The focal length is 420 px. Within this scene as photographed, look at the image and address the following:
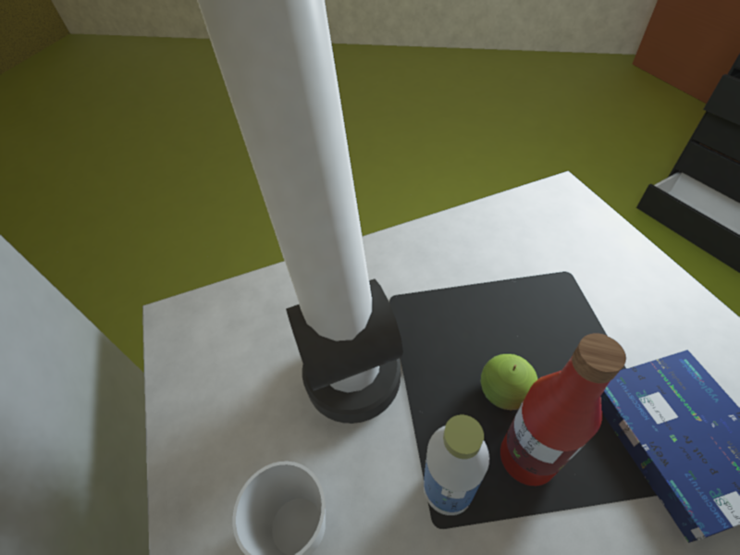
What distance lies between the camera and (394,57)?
250.6 cm

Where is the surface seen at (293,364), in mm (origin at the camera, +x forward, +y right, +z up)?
(560, -102, -116)

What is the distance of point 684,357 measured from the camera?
0.49 metres

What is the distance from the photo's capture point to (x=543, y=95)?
2113 mm

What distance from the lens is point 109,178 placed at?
1.91m

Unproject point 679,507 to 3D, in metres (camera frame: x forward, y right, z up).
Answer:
(0.405, 0.298, -0.221)

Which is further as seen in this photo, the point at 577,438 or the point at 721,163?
the point at 721,163

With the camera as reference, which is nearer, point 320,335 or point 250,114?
point 250,114

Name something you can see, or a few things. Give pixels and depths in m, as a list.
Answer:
- box [681,439]: 0.437 m
- cup [280,511]: 0.445 m
- bottle [455,465]: 0.336 m

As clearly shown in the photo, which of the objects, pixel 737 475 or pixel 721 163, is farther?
pixel 721 163

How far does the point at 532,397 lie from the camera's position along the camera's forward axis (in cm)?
35.9

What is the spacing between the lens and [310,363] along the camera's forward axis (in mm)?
409

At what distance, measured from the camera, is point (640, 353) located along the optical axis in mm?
536

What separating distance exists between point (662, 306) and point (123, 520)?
2.564 feet

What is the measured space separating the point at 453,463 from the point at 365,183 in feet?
5.01

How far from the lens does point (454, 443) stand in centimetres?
32.1

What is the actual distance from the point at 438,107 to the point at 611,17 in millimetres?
1080

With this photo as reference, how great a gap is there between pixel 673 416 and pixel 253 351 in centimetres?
50.5
